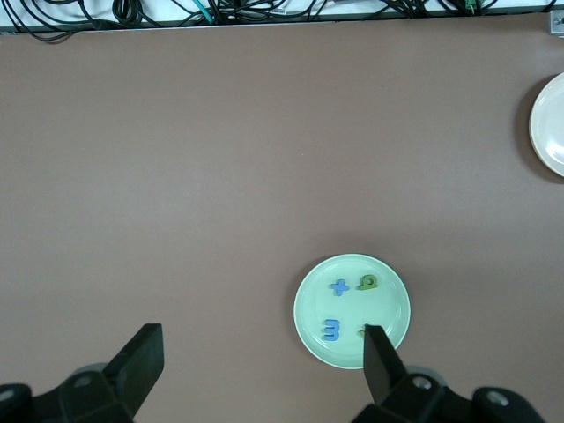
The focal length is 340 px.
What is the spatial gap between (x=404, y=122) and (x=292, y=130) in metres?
0.203

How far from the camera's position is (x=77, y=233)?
2.038 feet

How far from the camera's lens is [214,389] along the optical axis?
2.027 ft

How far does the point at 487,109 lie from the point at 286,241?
435 mm

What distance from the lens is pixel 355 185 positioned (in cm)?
61.6

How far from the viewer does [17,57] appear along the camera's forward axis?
0.624 meters

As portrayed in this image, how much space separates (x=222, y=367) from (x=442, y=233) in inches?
18.41

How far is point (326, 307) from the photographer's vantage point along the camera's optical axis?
610 millimetres

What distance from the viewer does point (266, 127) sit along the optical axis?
0.619 m

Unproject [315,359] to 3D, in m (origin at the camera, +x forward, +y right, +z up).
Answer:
(0.616, 0.055, -0.260)

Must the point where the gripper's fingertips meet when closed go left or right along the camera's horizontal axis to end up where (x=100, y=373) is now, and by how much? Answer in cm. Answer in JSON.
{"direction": "left", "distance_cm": 5.0}

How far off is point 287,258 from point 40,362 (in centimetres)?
49.3

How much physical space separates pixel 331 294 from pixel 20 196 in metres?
0.596

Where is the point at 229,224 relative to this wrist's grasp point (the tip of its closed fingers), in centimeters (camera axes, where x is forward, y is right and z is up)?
(45.4, -8.9, 4.6)

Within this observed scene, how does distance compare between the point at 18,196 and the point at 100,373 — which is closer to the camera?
the point at 100,373

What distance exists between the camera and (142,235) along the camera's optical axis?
620mm

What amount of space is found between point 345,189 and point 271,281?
212 millimetres

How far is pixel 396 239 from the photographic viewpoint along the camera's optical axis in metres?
0.615

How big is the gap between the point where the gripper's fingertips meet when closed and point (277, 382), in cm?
51.3

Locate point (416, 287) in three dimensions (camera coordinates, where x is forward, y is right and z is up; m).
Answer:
(0.613, 0.237, -0.131)

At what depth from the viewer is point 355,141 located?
2.024 feet

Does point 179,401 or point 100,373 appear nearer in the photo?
point 100,373

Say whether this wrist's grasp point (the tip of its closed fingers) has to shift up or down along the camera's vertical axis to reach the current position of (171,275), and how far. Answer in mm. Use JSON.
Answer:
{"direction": "down", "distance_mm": 47}

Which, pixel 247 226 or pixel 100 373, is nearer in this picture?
pixel 100 373

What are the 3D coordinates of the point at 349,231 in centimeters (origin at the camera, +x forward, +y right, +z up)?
(61.6, 11.6, -2.9)
